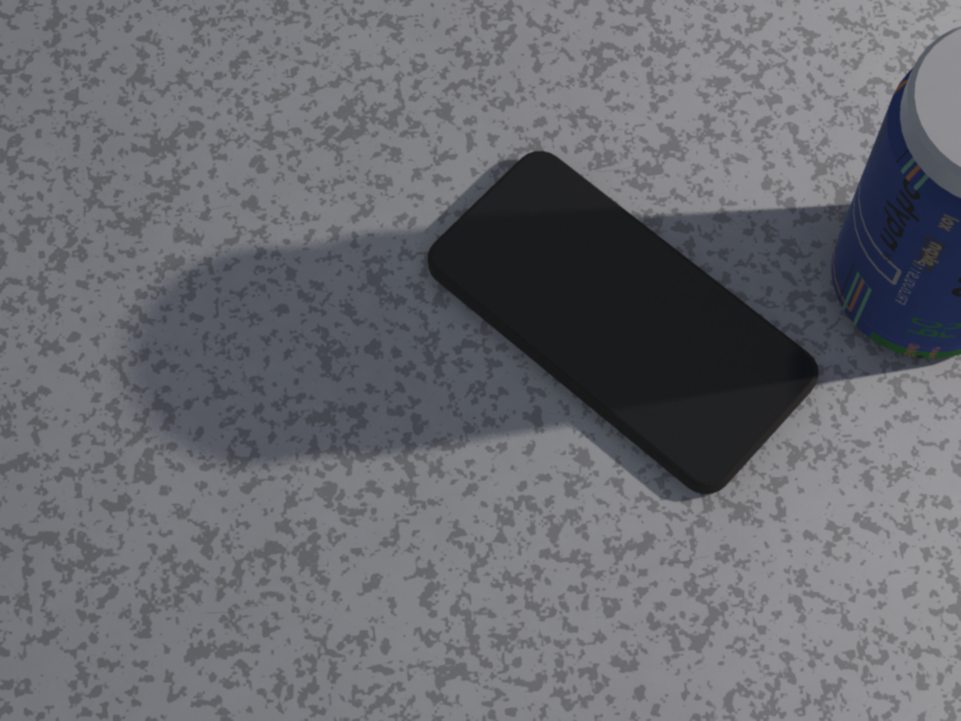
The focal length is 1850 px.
what depth is the phone seen at (624, 320) at
I need it in cm.
70.6

Please report the distance between the lens and the spot at (734, 465). I need it in cm.
68.2

how far away is the spot at (749, 324) from the camera in this shot
I need it in cm.
70.5

Estimate how far from the lens the spot at (528, 197) is. I need it in cm.
72.7

Along the viewing direction, how far away is the spot at (511, 337) (cm)?
70.5

